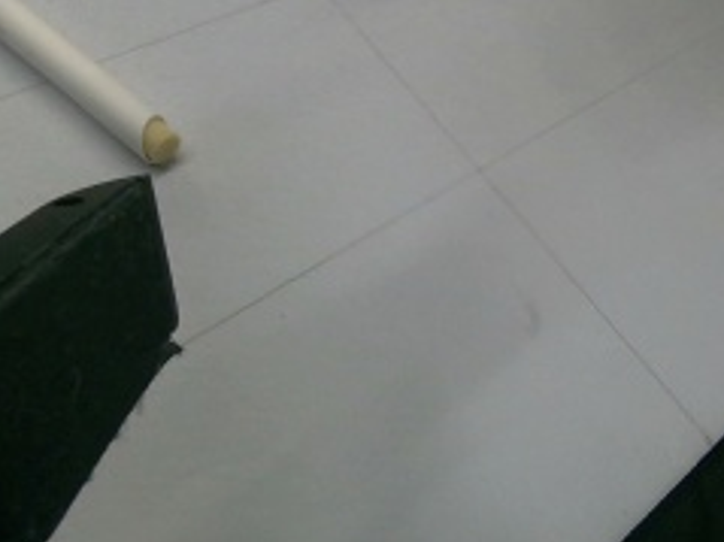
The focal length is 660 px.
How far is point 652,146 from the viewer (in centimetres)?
22.0

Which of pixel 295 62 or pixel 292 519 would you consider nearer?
pixel 292 519

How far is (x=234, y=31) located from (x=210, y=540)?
0.16 metres

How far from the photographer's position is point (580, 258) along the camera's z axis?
19.9 cm

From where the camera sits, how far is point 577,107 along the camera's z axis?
224 millimetres

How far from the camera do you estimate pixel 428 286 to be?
0.623 ft

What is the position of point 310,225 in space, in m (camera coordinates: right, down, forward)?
(-0.014, -0.013, 0.195)

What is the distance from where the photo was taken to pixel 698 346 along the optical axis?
0.19m

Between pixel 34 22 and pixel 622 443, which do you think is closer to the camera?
pixel 622 443

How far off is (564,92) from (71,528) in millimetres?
196

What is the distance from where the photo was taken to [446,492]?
166 mm

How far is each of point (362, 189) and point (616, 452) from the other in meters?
0.11

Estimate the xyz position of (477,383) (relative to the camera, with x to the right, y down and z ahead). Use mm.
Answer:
(32, 31, 179)

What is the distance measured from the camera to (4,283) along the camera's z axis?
6.8 cm

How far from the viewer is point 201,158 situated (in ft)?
0.66

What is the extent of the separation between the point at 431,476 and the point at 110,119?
133 mm

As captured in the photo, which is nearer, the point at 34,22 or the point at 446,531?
the point at 446,531

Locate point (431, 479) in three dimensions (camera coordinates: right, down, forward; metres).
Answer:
(0.018, 0.053, 0.168)

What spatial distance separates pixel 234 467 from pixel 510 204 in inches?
4.36

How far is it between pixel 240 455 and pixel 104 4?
152 millimetres

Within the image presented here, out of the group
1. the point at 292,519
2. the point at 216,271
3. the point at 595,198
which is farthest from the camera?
the point at 595,198

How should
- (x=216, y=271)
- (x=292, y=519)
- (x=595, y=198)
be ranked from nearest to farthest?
(x=292, y=519)
(x=216, y=271)
(x=595, y=198)

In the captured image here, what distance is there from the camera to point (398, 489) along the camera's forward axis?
0.545 feet
